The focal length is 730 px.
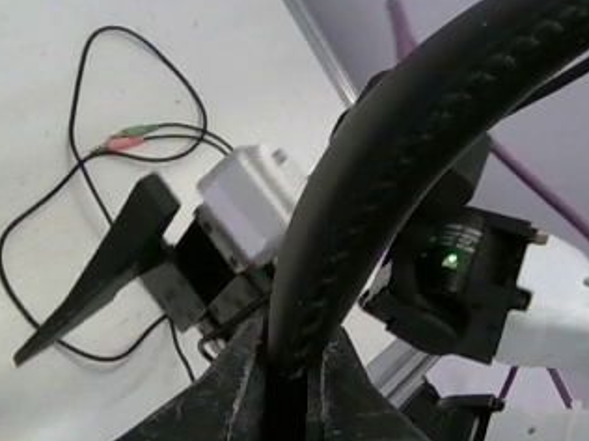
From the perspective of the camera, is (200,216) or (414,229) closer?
(200,216)

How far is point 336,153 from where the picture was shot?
0.11m

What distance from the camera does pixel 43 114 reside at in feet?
1.92

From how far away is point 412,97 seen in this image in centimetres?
10.2

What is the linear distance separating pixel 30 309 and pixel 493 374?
49.2 cm

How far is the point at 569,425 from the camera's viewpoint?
1.627 feet

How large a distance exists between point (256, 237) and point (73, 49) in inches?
15.54

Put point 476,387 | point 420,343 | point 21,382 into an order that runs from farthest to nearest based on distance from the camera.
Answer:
point 476,387 → point 21,382 → point 420,343

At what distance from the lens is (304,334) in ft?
0.36

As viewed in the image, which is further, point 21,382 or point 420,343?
point 21,382

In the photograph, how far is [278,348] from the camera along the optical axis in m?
0.11

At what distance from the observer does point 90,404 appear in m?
0.53

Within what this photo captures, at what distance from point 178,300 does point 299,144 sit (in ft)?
1.23

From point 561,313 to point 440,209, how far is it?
0.280 ft

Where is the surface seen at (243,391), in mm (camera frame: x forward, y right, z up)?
(100, -7, -24)

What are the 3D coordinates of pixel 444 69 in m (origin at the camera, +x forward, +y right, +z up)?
(0.101, 0.021, 0.021)

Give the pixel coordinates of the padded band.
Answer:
(433, 84)

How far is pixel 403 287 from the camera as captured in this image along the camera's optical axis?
383 millimetres
